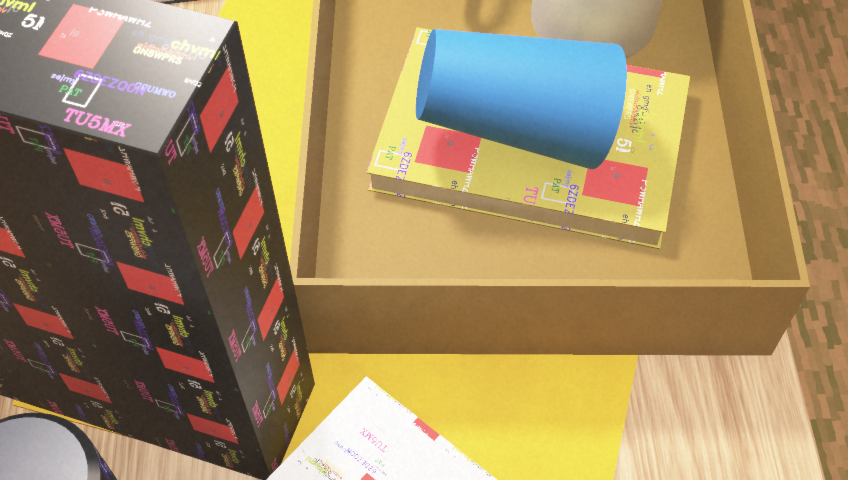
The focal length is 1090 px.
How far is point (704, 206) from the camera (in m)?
0.658
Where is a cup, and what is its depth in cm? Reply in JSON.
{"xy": [525, 92], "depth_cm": 59.2}
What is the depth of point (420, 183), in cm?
64.6
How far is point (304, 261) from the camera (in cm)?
58.2
